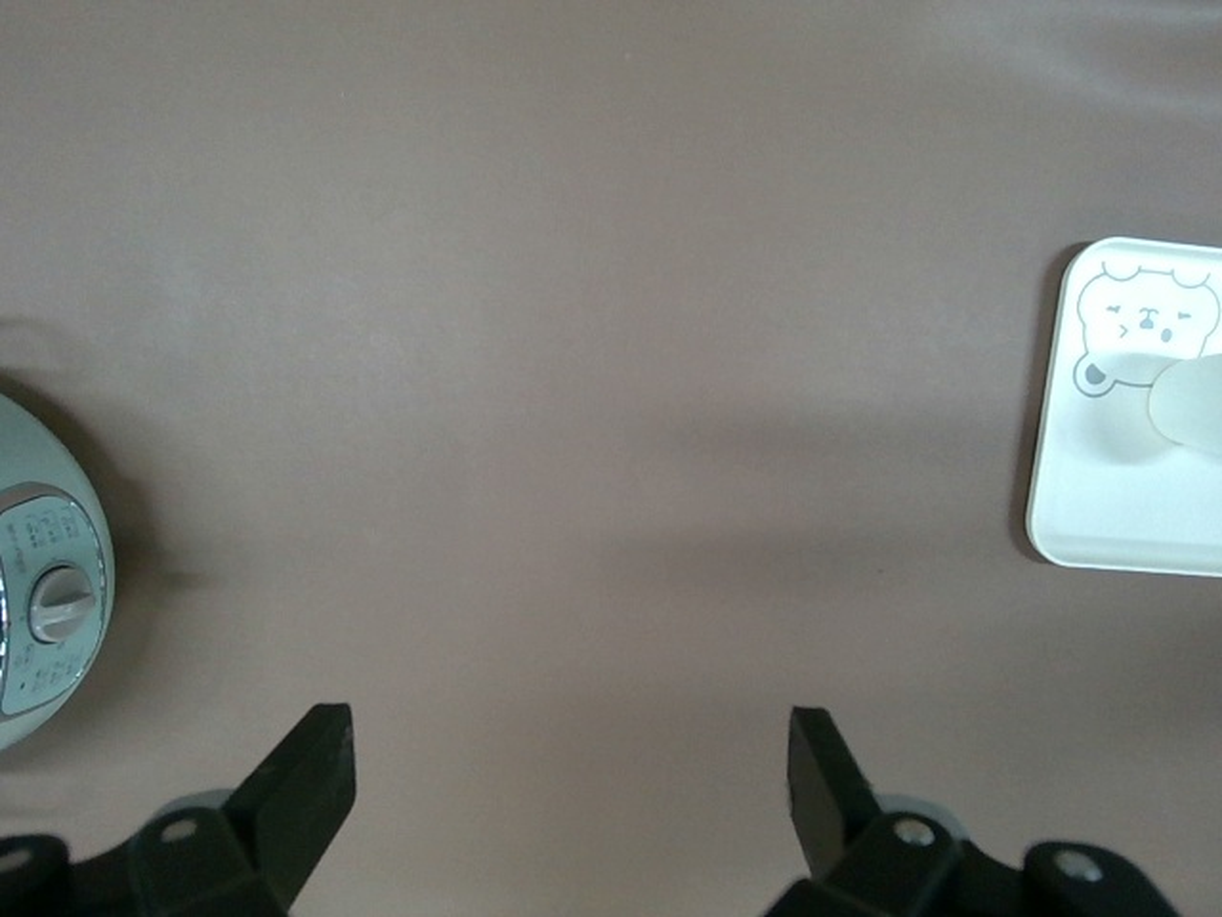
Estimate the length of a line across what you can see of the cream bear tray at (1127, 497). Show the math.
Real size ≈ 22.4 cm
Edges: (1124, 239), (1124, 568)
Size in pixels = 568 - 239 = 329 px
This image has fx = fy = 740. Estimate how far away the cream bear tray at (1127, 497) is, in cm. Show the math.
Distance from the camera = focal length × real size / size in pixels = 740 × 22.4 / 329 = 50.4 cm
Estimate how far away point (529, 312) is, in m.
0.471
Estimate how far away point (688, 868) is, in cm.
52.5
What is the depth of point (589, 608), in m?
0.497
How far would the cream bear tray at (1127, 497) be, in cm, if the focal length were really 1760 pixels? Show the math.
Distance from the camera = focal length × real size / size in pixels = 1760 × 22.4 / 329 = 119.8 cm
